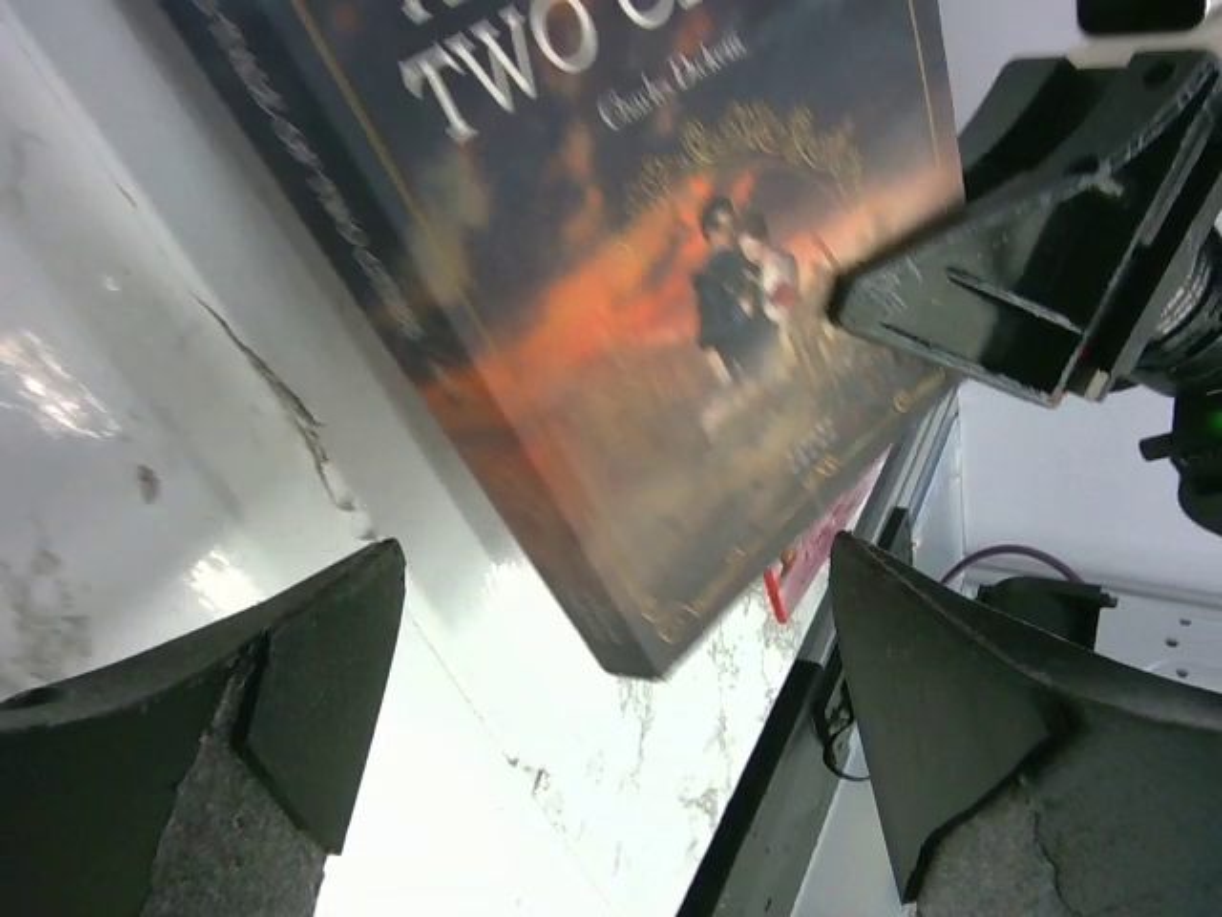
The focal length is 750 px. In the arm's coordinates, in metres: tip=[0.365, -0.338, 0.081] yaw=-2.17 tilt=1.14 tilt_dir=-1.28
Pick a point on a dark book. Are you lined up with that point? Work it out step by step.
Dark book: at (592, 209)
Where the gripper would land, going straight down: (540, 542)
Error right in the picture ≈ 0.000 m
Error up in the picture ≈ 0.068 m
Picture right, in the arm's axes = (cos(yaw), sin(yaw)) = (cos(-2.17), sin(-2.17)) = (-0.564, -0.826)
Picture up, in the arm's axes = (-sin(yaw), cos(yaw)) = (0.826, -0.564)
Move = error right × picture right + error up × picture up = 0.000 × (-0.564, -0.826) + 0.068 × (0.826, -0.564) = (0.056, -0.038) m
New position = tip + move = (0.365, -0.338) + (0.056, -0.038) = (0.421, -0.376) m
Length of the move = √(0.056² + (-0.038)²) = 0.068 m
Lined up (within 0.02 m)? 0.068 ≥ 0.02, so no
